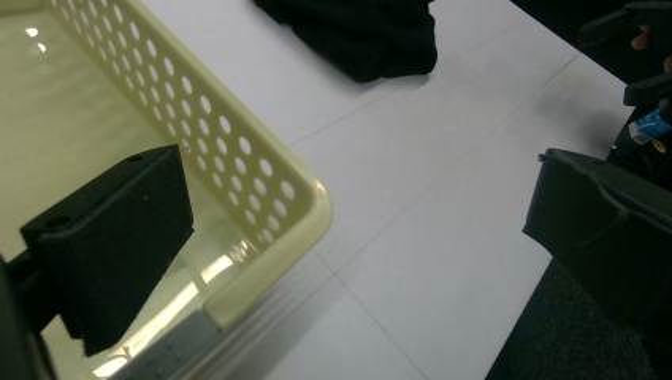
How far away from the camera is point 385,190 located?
0.863 ft

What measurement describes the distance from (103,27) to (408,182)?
227mm

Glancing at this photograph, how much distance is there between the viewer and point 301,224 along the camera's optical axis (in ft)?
0.43

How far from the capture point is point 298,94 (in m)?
0.29

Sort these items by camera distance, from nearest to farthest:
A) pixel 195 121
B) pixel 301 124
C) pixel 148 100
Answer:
pixel 195 121 < pixel 148 100 < pixel 301 124

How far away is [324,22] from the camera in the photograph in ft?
1.00

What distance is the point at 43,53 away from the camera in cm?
23.2

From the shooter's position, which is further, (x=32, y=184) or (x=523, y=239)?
(x=523, y=239)

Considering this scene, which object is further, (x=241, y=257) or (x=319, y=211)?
(x=241, y=257)

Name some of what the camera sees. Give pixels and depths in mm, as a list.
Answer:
- basket wall [238,155]: 170 mm

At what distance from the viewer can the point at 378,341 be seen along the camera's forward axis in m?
0.20

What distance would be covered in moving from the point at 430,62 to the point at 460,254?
0.20 metres

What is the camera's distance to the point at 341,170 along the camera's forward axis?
0.854ft

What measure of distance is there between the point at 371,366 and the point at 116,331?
16.0 cm

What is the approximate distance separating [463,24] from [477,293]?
1.220 feet

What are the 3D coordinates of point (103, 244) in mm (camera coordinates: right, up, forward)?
(-41, -10, 60)

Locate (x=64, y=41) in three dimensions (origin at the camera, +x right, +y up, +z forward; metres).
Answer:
(-0.193, 0.106, 0.243)

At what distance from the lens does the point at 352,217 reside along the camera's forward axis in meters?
0.24
